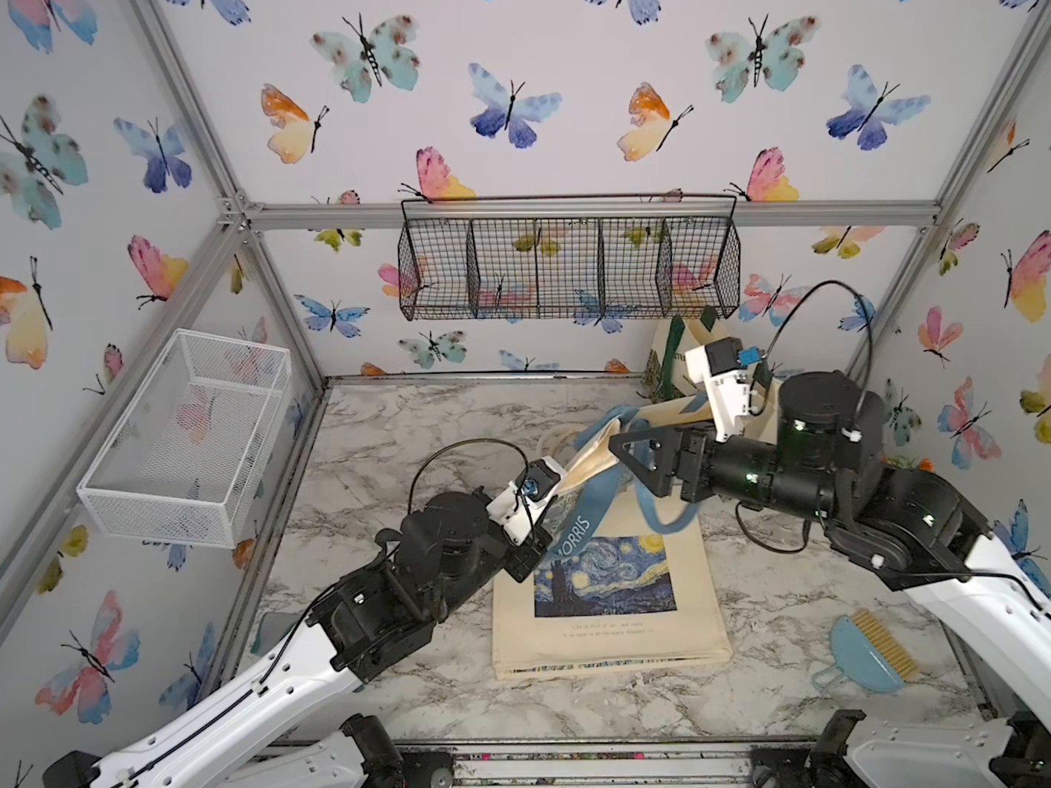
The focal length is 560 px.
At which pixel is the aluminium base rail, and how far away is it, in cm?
(795, 780), 74.8 cm
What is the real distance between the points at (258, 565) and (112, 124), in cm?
69.8
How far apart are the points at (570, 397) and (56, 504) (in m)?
0.849
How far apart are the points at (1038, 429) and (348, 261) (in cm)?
112.9
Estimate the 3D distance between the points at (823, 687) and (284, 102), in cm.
118.6
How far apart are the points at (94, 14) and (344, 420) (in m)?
0.694
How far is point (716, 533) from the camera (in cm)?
99.9
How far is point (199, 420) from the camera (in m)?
0.898
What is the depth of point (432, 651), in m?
0.868
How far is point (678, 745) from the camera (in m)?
0.797
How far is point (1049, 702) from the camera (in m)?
0.398
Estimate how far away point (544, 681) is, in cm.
84.1
